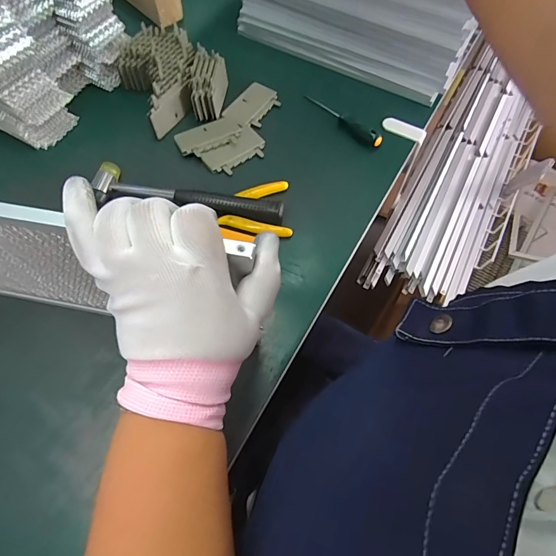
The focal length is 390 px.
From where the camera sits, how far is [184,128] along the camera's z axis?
0.534 m

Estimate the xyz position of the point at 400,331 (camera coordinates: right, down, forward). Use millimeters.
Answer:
(77, 33, 240)

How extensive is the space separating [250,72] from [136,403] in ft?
2.030

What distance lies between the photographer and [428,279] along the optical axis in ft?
2.052

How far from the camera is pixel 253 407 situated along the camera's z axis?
0.384 meters

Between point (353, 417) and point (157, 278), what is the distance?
14.8 centimetres

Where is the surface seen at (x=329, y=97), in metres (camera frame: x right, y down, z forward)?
(0.085, -0.297, 0.635)

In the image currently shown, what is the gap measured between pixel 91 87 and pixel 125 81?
0.191ft

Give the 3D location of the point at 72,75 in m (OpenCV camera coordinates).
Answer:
(-0.292, -0.288, 0.549)

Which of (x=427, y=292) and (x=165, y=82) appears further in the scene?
(x=427, y=292)

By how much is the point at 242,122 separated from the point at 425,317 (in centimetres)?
40.9

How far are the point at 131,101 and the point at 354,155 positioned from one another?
1.094ft

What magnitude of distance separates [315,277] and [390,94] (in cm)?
33.4

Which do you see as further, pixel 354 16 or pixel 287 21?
pixel 287 21

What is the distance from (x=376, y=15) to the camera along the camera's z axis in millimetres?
514

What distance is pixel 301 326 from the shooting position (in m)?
0.425

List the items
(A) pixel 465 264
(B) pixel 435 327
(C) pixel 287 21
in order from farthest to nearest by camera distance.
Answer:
1. (A) pixel 465 264
2. (C) pixel 287 21
3. (B) pixel 435 327

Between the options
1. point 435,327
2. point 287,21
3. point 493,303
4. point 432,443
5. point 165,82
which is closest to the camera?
point 432,443

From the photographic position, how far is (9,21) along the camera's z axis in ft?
1.360

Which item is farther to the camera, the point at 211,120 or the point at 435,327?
the point at 211,120

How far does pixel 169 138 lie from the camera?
52.7cm

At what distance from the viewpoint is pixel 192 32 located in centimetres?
66.0

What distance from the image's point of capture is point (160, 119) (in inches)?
19.81
